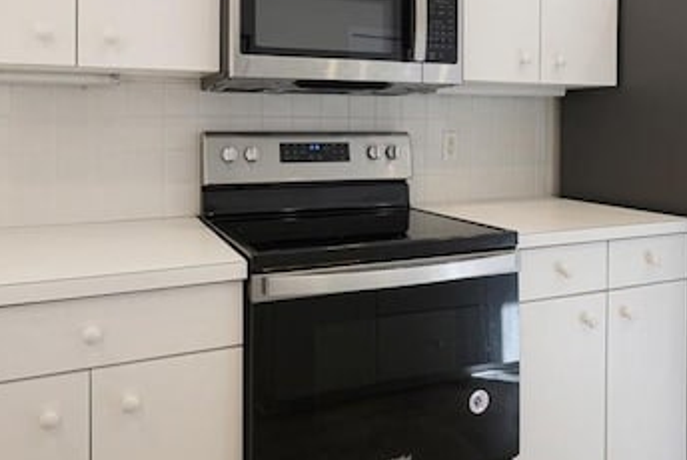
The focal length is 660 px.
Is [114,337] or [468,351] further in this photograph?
[468,351]

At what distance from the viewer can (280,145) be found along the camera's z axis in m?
2.10

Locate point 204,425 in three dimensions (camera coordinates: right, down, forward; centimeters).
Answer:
(-31, 42, 148)

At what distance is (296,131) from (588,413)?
4.09 ft

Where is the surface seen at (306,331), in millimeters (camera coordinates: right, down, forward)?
(-87, 225, 1531)

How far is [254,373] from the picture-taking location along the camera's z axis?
149cm

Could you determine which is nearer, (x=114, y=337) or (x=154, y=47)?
(x=114, y=337)

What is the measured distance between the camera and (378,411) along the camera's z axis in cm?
165

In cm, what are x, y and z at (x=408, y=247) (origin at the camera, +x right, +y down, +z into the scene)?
(16, 4, 165)

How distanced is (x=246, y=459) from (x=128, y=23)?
3.57 feet

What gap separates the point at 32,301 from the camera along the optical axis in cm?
128

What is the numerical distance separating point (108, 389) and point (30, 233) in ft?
2.07

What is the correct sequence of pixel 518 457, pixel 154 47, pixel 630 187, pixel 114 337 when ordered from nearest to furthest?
pixel 114 337, pixel 154 47, pixel 518 457, pixel 630 187

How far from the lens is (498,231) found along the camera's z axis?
179cm

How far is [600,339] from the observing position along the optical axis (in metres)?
2.07

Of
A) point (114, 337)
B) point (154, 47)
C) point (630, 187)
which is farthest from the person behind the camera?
point (630, 187)

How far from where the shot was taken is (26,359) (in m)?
1.30

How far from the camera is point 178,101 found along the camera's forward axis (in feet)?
6.58

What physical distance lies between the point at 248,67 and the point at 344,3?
0.35m

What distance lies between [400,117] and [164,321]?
1.28 meters

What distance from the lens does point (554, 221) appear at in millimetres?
2141

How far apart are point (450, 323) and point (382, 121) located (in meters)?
0.89
